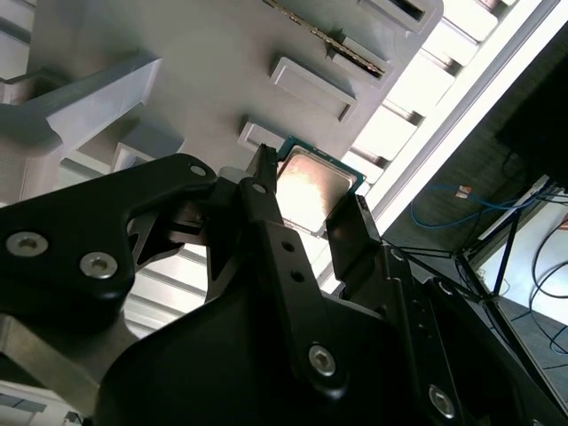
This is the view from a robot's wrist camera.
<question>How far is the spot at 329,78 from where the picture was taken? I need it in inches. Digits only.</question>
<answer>9.1</answer>
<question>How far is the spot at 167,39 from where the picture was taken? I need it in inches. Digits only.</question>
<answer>8.7</answer>
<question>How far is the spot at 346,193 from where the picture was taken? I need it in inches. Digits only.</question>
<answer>5.9</answer>
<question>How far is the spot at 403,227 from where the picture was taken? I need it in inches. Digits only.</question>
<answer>53.3</answer>
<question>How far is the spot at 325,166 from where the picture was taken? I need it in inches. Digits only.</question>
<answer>5.7</answer>
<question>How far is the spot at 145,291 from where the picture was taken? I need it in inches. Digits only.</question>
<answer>13.7</answer>
